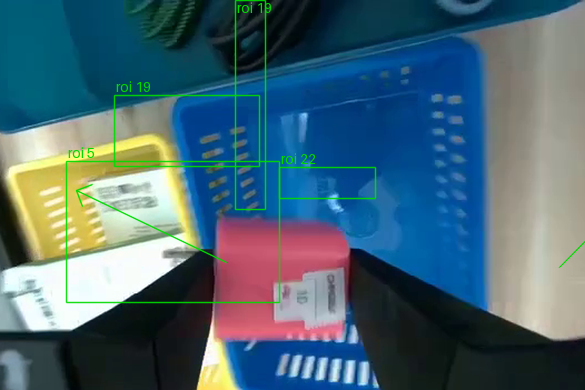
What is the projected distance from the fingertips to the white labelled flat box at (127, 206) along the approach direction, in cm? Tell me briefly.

Still 11.8 centimeters.

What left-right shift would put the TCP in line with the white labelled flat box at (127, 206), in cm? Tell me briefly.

About 8.9 centimeters left, I think.

